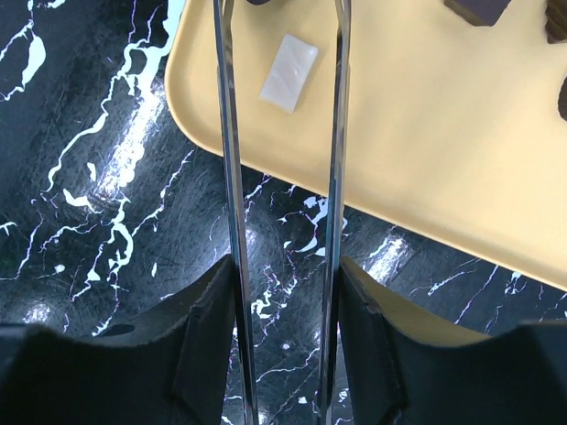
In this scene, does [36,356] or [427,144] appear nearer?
[36,356]

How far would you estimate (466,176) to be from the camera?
0.211 meters

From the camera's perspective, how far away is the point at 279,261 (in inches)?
8.96

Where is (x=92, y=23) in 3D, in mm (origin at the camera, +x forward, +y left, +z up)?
(187, 100, 99)

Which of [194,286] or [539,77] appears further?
[539,77]

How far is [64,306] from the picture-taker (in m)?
0.233

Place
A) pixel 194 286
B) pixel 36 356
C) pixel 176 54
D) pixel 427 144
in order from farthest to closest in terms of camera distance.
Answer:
pixel 427 144 → pixel 176 54 → pixel 194 286 → pixel 36 356

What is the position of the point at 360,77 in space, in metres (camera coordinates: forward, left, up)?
(0.194, -0.042, 0.073)

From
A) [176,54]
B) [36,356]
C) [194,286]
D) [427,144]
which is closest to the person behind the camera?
[36,356]

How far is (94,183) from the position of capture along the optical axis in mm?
211

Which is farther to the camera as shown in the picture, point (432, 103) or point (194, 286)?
point (432, 103)

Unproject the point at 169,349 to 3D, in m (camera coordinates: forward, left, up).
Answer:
(0.066, 0.021, -0.025)

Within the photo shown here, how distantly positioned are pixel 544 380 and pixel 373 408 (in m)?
0.059

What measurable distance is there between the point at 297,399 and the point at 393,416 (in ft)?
0.698

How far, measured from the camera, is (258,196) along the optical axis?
0.707 ft

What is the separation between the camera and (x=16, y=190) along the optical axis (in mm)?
211

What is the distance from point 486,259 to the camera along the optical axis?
8.59 inches

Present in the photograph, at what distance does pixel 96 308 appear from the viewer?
0.234 meters

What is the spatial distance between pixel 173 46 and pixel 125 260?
13.0 centimetres

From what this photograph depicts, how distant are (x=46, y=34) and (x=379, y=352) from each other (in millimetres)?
221

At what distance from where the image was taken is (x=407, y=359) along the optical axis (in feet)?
0.190

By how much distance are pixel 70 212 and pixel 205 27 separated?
134mm

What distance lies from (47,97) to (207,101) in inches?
3.49
